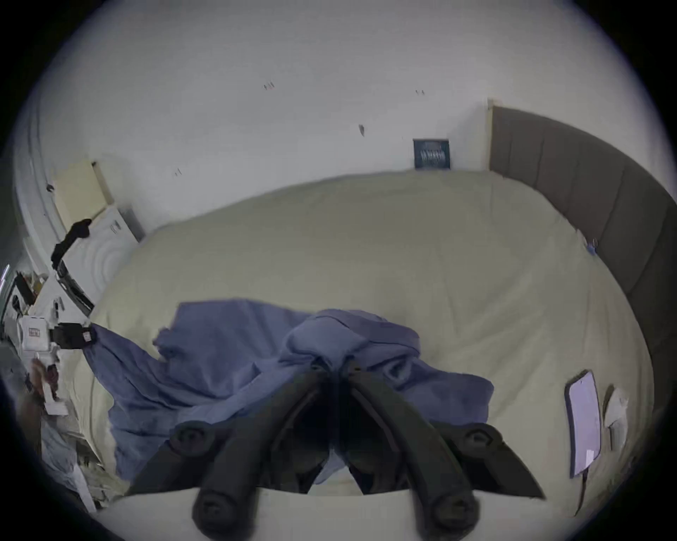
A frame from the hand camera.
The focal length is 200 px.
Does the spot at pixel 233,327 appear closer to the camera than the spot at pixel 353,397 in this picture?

Nope.

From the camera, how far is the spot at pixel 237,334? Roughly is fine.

Estimated at 11 in.

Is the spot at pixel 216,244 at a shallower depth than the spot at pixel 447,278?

Nope.

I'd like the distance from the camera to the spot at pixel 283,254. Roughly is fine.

The camera is 17 in from the spot at pixel 283,254.

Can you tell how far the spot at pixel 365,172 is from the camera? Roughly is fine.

The camera is 32 in from the spot at pixel 365,172.

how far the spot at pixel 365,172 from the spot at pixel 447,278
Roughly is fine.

The distance is about 27 in.

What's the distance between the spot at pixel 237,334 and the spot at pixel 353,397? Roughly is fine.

They're about 10 in apart.

